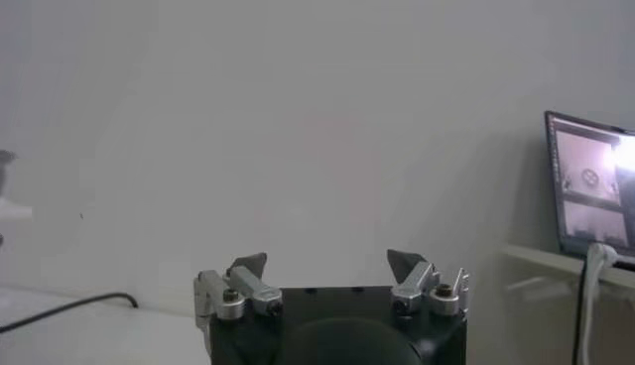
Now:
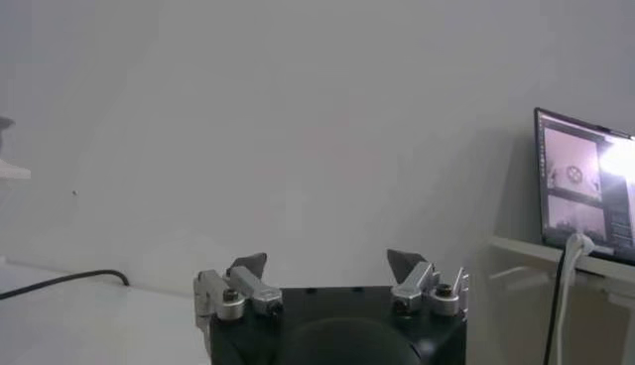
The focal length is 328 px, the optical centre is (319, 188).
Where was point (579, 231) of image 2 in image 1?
[599, 238]
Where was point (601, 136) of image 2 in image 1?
[616, 137]
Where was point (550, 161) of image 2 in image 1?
[564, 165]
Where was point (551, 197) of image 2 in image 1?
[567, 203]
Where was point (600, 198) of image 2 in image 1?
[619, 202]
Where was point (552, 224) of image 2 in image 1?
[569, 231]
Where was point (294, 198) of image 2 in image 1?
[301, 213]
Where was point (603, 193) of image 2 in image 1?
[622, 197]
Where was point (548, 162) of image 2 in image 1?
[562, 166]
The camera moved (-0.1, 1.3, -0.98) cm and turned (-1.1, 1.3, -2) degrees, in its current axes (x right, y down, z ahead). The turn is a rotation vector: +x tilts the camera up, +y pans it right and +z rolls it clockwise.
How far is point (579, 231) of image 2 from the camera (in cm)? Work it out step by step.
Same point in image 1: (599, 238)
Lens distortion: small
With the camera's turn undone = (599, 238) rotated by (1.1, -1.3, 2) degrees = (584, 240)
Shift in y = 240 - 231 = 9 px, too small to triangulate
Depth: about 52.2 cm
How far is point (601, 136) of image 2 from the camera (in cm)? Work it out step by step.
Same point in image 1: (616, 137)
Lens distortion: small
With the camera's turn undone = (616, 137) rotated by (1.1, -1.3, 2) degrees = (605, 142)
Shift in y = 142 - 136 = 6 px, too small to triangulate
Depth: about 59.2 cm
